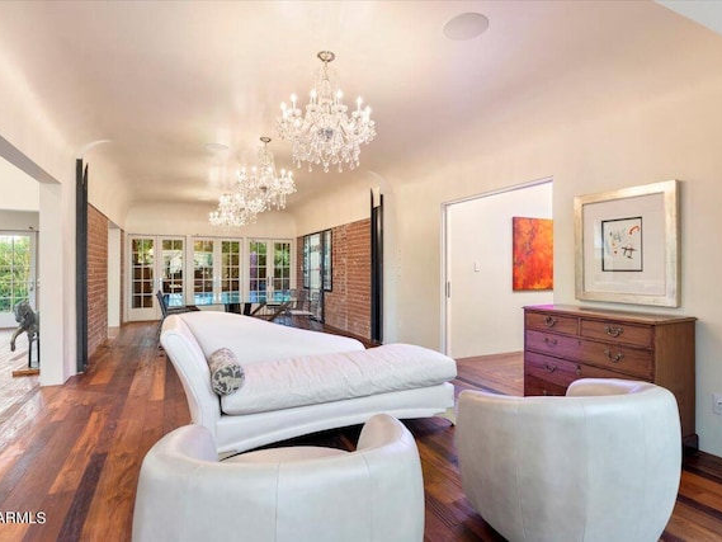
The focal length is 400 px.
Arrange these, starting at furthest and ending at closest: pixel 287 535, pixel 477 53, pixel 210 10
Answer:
1. pixel 477 53
2. pixel 210 10
3. pixel 287 535

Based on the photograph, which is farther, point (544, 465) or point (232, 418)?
point (232, 418)

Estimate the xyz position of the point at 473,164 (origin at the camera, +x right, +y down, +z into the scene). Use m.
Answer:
(1.22, -1.15, 4.31)

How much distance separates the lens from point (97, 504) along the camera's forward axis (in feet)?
6.27

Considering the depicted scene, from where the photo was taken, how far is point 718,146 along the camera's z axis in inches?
95.2

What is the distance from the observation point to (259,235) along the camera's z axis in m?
9.45

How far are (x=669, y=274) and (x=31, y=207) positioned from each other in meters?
7.25

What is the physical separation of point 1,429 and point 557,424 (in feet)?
11.6

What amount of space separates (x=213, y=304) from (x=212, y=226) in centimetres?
345

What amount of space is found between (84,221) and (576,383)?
15.9 feet

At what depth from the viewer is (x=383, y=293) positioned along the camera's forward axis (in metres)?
5.85

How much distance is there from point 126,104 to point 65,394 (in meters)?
2.57

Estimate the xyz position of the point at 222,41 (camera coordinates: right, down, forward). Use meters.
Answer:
(-0.79, -1.31, 2.28)

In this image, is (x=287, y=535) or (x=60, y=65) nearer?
(x=287, y=535)

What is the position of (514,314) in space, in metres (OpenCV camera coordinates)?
(2.09, 0.59, 5.45)

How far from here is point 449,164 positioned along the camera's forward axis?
454cm

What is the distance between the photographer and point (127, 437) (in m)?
2.68

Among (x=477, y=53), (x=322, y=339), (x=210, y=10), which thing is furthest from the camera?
(x=322, y=339)

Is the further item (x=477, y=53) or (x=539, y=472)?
(x=477, y=53)

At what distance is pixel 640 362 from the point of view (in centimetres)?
239

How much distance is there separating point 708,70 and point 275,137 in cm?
337

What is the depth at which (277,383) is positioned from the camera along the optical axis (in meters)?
2.40

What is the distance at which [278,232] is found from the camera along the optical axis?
9.62 m
